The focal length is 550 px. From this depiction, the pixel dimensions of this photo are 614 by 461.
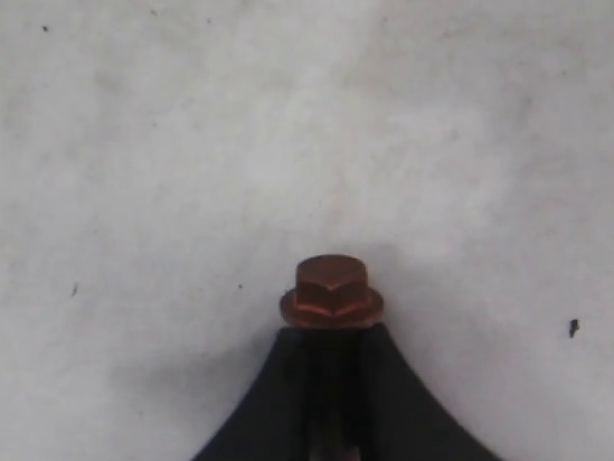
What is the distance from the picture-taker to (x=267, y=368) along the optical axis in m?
0.098

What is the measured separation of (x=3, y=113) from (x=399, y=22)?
80 millimetres

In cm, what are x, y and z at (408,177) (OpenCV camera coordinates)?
(2.1, -1.1, 11.2)

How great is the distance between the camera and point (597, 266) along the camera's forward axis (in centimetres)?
11.6

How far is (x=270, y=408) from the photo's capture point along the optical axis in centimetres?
8.6

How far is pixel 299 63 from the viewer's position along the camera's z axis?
0.351 feet

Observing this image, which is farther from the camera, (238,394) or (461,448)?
(238,394)

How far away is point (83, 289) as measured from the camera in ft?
0.391

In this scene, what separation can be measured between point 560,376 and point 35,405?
116 millimetres

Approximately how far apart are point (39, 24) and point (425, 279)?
0.093 meters

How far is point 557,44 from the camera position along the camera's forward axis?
10.5 cm

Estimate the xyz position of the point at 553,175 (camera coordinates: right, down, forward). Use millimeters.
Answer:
(51, -11, 111)

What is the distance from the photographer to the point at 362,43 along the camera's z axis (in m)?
0.106

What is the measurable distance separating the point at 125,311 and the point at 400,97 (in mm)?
74

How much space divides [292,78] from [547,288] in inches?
2.75

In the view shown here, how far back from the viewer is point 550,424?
12.5 centimetres

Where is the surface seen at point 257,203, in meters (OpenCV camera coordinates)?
(-0.010, -0.006, 0.114)

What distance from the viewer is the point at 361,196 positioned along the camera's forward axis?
0.113 metres

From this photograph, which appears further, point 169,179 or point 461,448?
point 169,179

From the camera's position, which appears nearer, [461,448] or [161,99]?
[461,448]

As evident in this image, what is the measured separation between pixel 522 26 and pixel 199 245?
7.9cm
